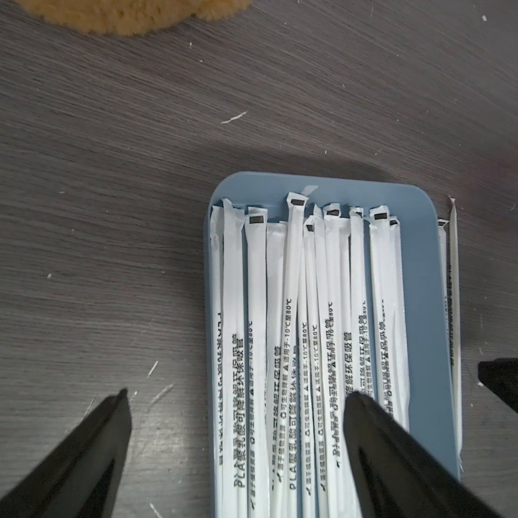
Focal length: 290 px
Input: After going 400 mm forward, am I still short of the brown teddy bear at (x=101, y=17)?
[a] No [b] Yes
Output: a
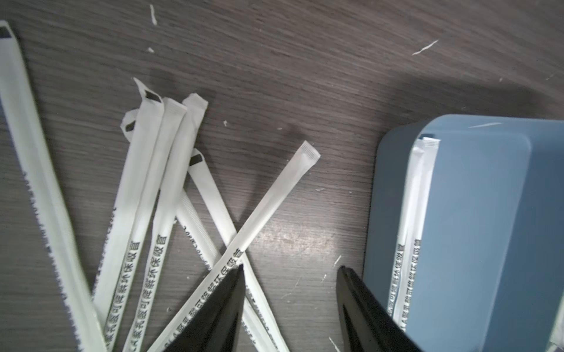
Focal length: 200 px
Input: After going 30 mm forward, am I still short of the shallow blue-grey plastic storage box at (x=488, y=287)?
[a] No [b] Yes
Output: b
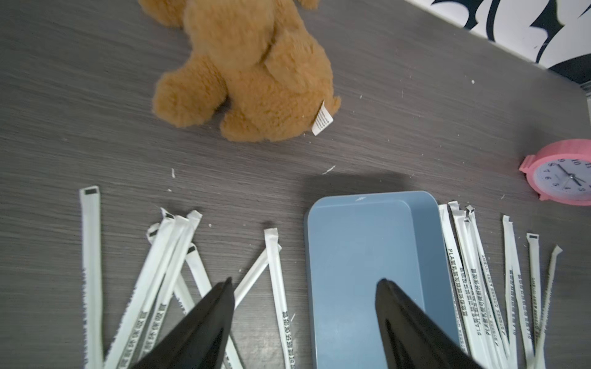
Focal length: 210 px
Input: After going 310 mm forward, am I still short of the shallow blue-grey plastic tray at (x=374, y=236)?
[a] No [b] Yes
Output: a
